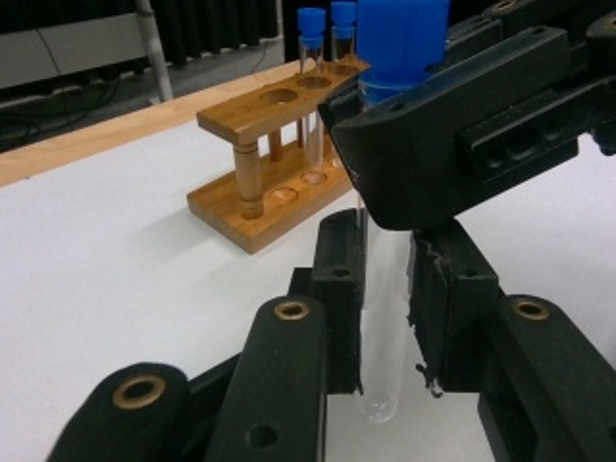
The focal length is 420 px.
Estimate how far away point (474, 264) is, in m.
0.08
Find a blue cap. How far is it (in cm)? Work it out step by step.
Position in the image: (405, 24)
Edge pixels: (359, 43), (443, 43)
Size in the image = 443 - 359 = 84 px
Actual size ≈ 1.3 cm
Distance from the camera = focal length · actual size / size in the image = 420 · 1.3 / 84 = 6.5 cm
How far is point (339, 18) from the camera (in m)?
0.26
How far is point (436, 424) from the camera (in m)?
0.19
